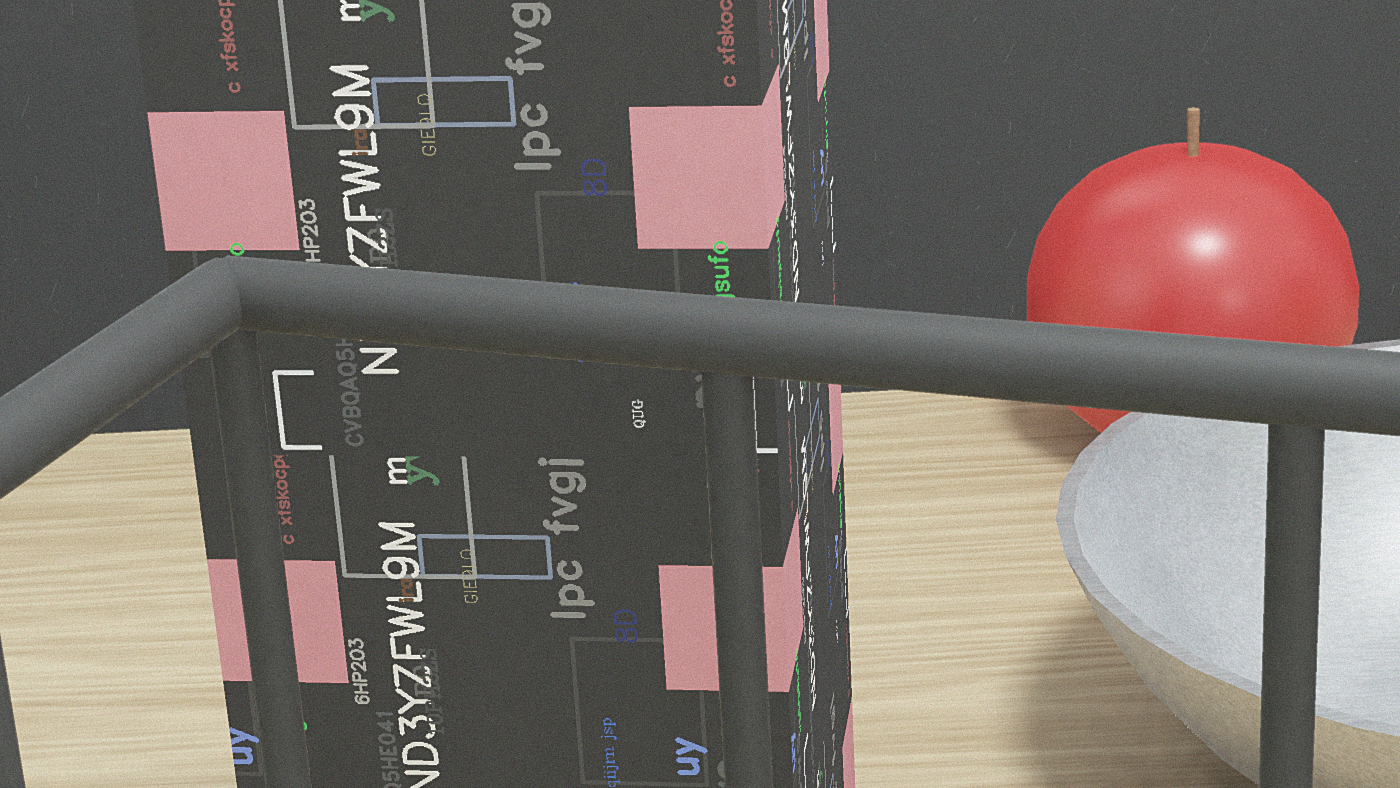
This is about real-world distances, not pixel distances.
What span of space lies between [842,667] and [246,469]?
0.147 metres

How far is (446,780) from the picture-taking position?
345mm

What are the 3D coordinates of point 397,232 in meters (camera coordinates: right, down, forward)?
(-0.034, -0.018, 0.318)

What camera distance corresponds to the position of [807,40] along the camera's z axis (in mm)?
351

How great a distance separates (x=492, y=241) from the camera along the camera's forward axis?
0.317m

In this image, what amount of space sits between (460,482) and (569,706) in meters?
0.031

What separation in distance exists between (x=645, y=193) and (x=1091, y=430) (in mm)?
339

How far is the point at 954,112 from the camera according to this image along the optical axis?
36.53 inches

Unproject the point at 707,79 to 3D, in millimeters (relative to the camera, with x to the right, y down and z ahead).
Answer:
(1, -34, 306)

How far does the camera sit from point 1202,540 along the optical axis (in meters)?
0.521

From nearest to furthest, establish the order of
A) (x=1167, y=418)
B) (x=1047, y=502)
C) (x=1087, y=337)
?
1. (x=1087, y=337)
2. (x=1167, y=418)
3. (x=1047, y=502)

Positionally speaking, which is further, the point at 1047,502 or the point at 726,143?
the point at 1047,502

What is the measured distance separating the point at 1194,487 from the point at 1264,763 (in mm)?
285

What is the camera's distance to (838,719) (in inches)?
15.51

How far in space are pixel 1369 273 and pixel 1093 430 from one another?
0.348 meters

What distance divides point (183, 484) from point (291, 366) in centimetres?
31.7

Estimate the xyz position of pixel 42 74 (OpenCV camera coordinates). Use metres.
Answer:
(-0.215, -0.104, 0.918)

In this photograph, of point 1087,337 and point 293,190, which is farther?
point 293,190

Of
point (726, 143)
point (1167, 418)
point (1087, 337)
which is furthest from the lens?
point (1167, 418)

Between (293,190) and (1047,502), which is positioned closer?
(293,190)

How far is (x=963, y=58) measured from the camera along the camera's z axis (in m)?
0.921

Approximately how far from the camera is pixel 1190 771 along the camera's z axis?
49.5 centimetres

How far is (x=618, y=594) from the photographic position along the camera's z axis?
1.089 feet
